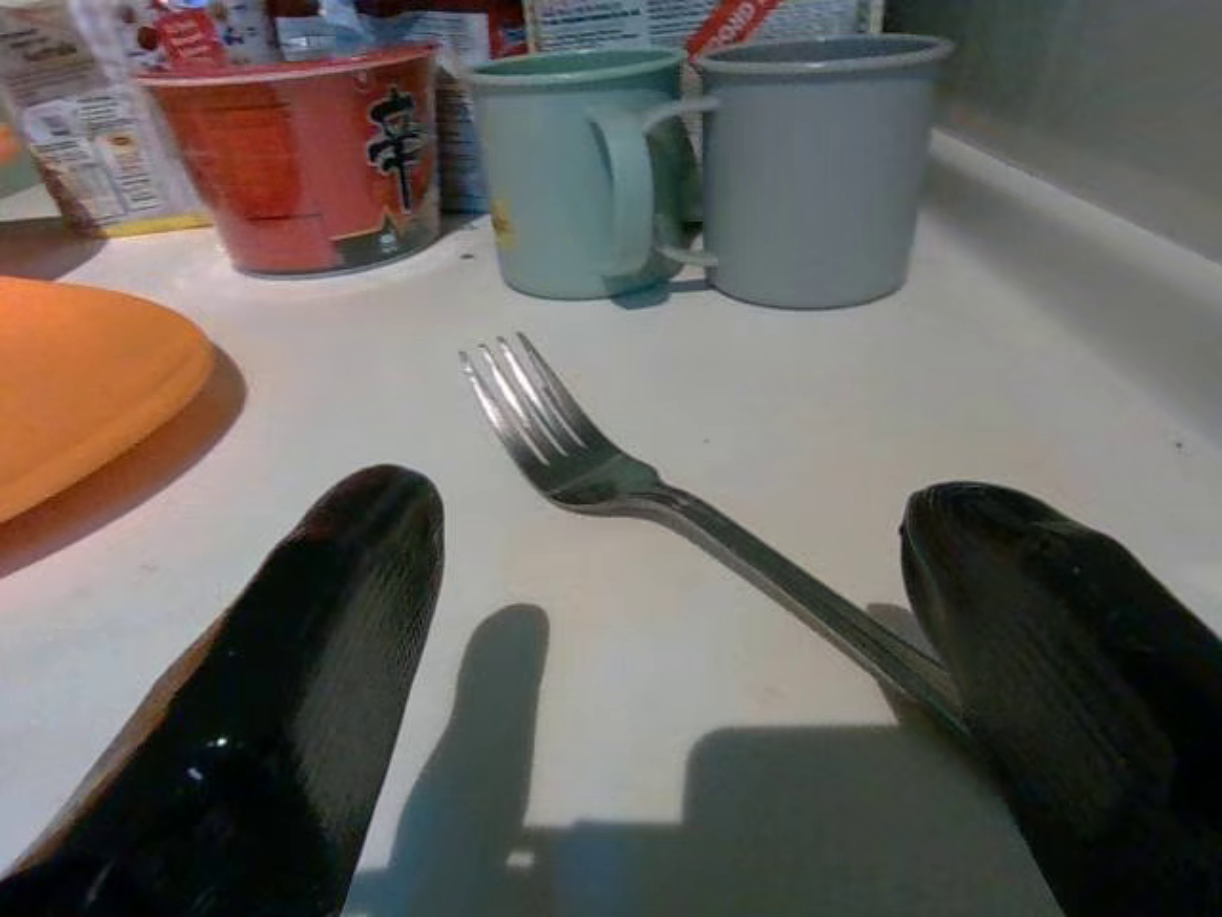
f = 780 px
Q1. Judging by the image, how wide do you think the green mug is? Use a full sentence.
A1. The true width of the green mug is 8.1 centimetres.

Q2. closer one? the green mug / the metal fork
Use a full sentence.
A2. Between the green mug and the metal fork, the lens is nearest to the metal fork.

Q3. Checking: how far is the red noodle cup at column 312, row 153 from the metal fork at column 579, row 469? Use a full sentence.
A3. As the crow flies, the red noodle cup at column 312, row 153 to the metal fork at column 579, row 469 is 21.5 centimetres.

